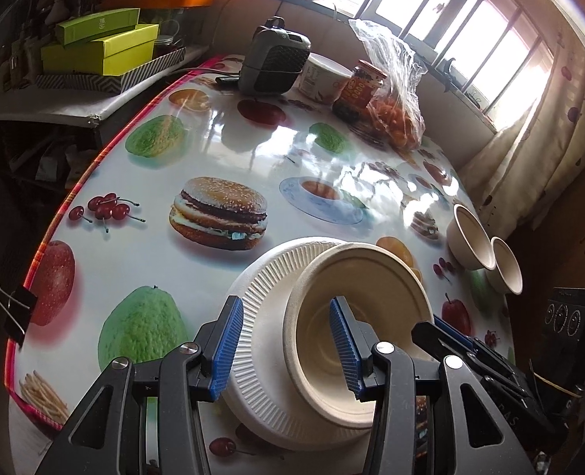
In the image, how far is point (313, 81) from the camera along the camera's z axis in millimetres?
422

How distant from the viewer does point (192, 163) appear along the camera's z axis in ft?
0.793

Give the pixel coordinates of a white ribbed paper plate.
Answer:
(262,330)

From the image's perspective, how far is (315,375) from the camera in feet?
0.480

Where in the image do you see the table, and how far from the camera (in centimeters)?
(247, 143), 29.2 centimeters

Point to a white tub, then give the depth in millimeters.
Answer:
(322, 80), 412 millimeters

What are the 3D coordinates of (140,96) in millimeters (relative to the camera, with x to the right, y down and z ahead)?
(-287, -274, 332)

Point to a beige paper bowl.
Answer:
(360, 315)

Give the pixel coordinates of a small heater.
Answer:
[274,62]

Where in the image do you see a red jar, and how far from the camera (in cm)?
[360,90], 39.0 cm

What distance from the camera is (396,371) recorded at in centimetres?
6.4

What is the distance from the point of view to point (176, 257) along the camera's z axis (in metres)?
0.184

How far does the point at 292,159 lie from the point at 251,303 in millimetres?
214

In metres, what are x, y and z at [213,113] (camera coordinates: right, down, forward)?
(-0.113, -0.182, 0.304)

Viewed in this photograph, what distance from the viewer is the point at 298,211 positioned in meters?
0.259

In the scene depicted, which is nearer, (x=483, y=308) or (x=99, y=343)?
(x=99, y=343)

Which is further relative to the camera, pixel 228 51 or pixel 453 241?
pixel 228 51

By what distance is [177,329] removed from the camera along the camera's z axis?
155mm

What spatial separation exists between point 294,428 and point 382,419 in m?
0.120

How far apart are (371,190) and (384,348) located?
0.964 ft

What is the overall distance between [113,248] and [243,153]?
0.611 feet

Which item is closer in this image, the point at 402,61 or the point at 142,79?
the point at 142,79

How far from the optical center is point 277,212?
24.9cm
